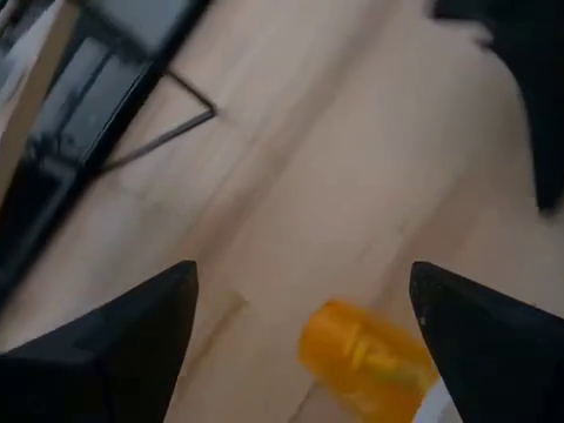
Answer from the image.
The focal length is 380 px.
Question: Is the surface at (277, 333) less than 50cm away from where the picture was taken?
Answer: yep

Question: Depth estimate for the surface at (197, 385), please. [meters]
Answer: 0.243m from the camera.

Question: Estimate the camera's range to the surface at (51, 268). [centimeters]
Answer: The depth is 43.0cm.

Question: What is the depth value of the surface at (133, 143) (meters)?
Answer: The surface at (133, 143) sits about 0.435m away.

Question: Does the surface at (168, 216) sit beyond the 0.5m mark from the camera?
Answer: nope

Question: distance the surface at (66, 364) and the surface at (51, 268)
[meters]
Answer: approx 0.448m

